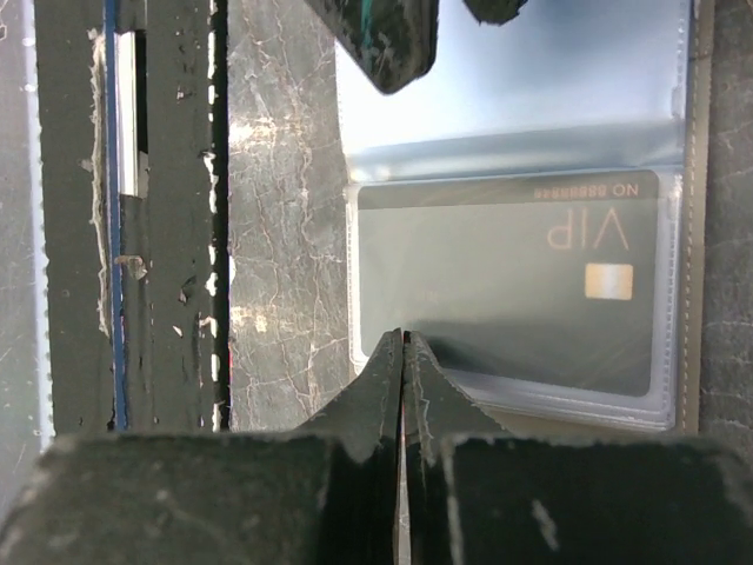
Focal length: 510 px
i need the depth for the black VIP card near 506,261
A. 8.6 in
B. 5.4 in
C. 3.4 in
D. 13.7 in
B

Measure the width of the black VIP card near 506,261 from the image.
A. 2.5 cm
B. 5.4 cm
B

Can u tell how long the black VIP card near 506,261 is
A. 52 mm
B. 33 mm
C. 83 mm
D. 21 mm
C

